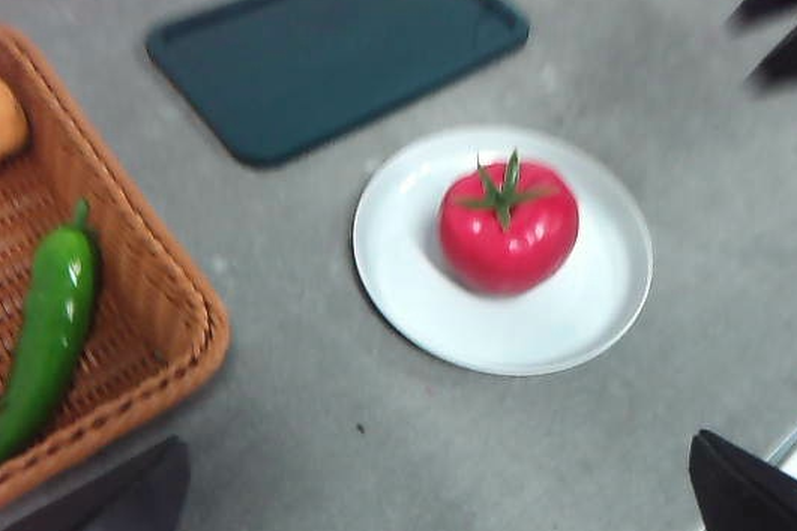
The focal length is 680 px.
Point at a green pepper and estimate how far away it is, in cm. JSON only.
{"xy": [59, 305], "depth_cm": 34.7}
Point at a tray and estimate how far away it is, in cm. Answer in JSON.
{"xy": [158, 341], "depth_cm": 35.9}
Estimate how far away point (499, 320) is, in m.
0.411
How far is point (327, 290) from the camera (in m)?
0.415
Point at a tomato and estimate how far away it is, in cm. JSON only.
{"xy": [509, 215], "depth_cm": 39.0}
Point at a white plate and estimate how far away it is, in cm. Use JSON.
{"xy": [542, 330], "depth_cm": 40.9}
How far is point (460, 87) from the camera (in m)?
0.526
